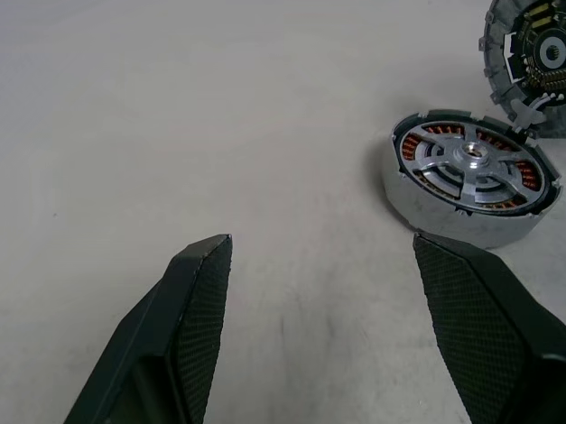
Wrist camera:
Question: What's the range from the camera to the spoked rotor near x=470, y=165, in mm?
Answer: 199 mm

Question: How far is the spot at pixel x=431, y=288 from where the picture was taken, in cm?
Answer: 9.3 cm

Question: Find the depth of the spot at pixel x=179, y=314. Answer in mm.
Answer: 64 mm

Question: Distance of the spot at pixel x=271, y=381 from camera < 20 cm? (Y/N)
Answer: Y

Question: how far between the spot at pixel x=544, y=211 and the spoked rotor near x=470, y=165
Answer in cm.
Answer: 4.3 cm

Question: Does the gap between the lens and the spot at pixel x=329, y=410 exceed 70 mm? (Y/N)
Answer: Y

